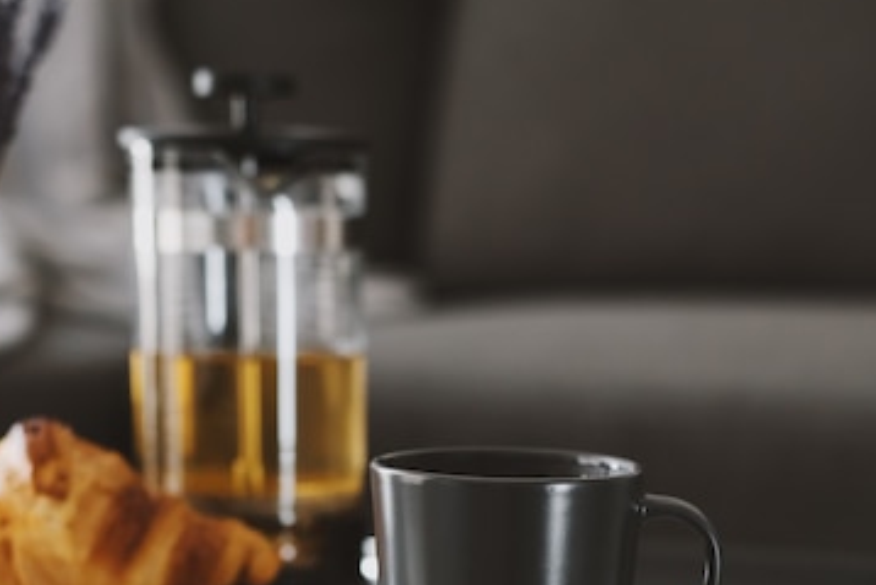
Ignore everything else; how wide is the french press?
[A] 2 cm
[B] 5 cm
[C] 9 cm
[C]
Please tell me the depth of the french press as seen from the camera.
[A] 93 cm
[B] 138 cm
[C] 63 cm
[B]
